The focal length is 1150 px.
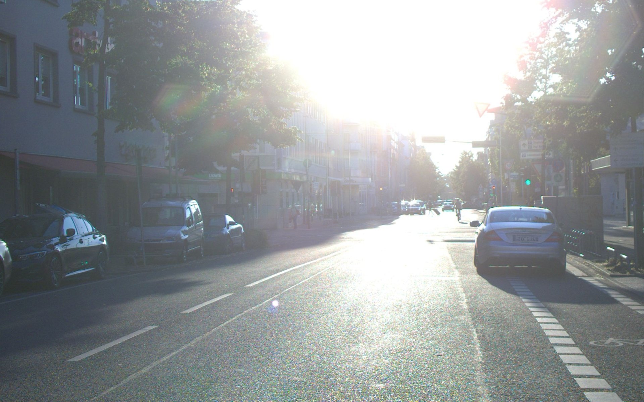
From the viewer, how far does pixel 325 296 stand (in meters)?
19.6

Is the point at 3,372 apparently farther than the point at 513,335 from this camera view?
No

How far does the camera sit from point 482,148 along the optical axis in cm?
7941

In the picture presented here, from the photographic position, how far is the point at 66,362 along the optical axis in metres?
12.0

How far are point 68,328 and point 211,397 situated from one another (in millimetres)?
6558

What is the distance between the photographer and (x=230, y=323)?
15.4 metres

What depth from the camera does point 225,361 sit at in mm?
11600

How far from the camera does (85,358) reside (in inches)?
481

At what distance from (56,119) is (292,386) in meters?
25.3

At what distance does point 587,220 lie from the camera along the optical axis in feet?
127

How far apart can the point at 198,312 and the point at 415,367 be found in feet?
21.8

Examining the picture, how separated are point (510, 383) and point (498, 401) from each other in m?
0.97

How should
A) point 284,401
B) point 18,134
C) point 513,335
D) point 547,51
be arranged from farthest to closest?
point 547,51
point 18,134
point 513,335
point 284,401

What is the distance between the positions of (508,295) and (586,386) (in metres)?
10.4

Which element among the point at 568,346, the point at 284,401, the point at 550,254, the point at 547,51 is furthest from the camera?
the point at 547,51

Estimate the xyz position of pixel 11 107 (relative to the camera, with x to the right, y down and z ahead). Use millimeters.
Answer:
(-8207, -2359, 30554)

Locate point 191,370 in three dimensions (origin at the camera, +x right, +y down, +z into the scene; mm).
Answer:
(-1242, 1670, 11129)

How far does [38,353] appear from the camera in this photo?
12.9 metres

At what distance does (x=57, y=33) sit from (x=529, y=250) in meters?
17.4

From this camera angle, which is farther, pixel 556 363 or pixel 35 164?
pixel 35 164

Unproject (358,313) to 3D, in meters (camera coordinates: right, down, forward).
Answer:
(0.56, 1.69, 16.77)

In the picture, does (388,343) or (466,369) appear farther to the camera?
(388,343)

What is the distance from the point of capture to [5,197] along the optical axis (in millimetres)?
30075
